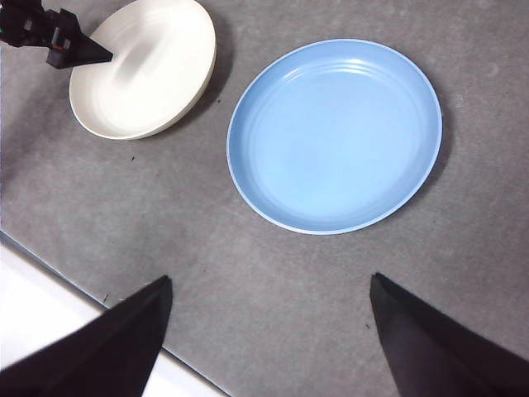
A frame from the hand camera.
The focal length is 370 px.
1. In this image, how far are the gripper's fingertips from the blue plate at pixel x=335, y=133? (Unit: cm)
27.4
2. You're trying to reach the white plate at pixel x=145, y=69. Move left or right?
left
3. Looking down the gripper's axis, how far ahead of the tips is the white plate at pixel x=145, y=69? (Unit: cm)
39.6
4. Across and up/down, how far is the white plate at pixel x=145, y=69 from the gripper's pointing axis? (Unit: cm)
15.9 to the left and 5.1 up
